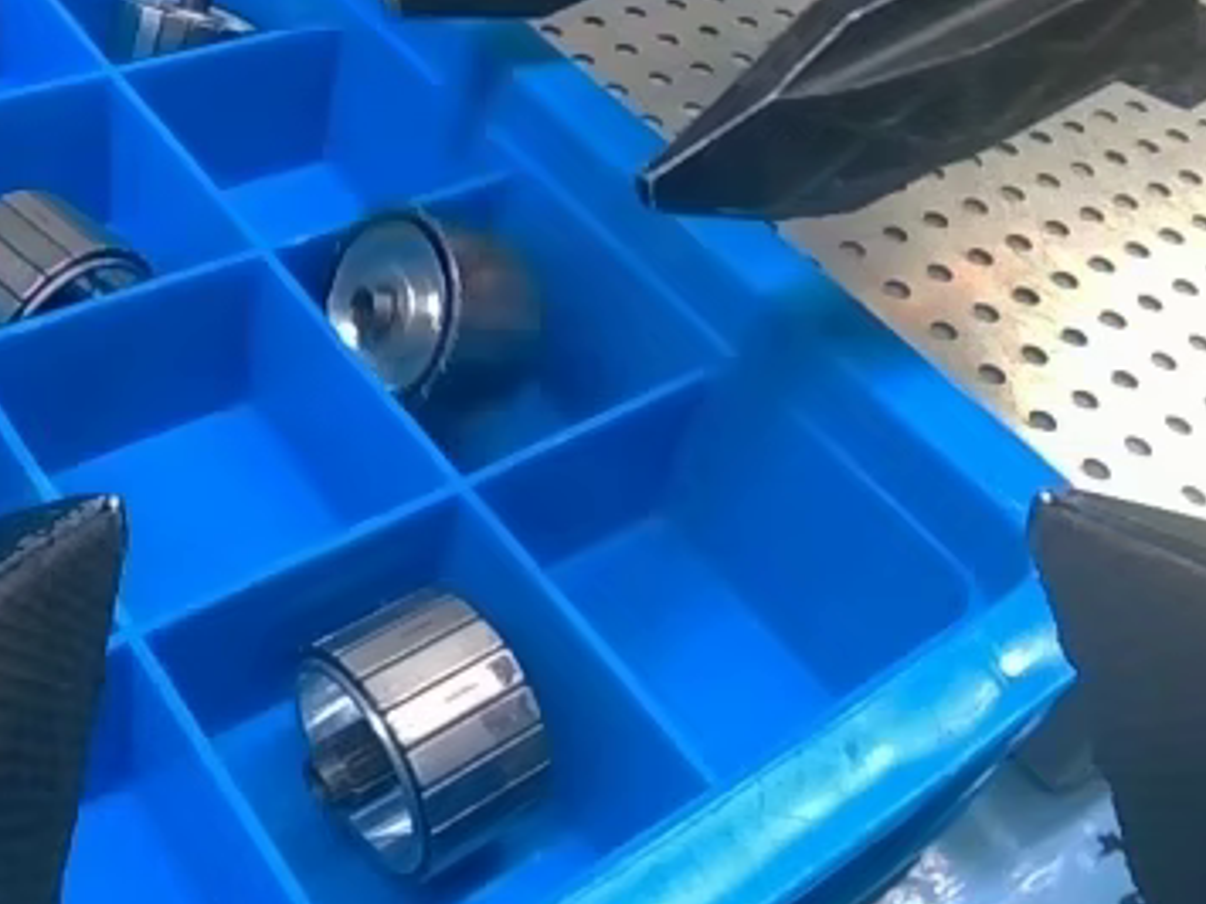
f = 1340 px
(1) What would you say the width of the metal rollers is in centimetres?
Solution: Approximately 3.4 cm
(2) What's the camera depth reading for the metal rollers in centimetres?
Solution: Approximately 17.6 cm
